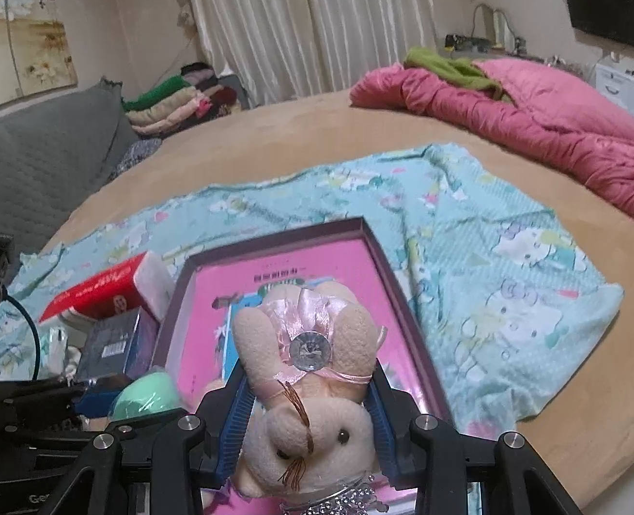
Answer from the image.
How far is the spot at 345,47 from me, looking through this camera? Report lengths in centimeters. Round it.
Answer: 228 cm
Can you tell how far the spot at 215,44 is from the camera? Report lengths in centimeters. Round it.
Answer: 204 cm
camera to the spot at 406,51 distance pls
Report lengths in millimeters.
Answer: 2345 mm
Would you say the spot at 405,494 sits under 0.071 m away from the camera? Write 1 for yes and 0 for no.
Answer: 0
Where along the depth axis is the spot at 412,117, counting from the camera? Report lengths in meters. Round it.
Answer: 0.82 m
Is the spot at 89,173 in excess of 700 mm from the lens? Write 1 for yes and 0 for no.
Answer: 1
